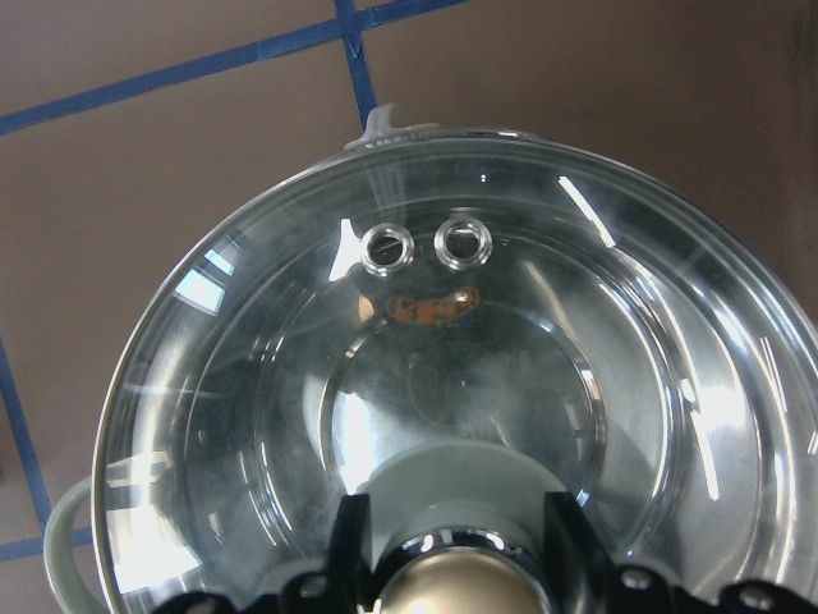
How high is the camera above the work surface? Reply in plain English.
It's 0.318 m up.
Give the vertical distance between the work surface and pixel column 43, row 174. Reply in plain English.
Its height is 0.000 m.
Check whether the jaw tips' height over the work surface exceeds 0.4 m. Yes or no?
no
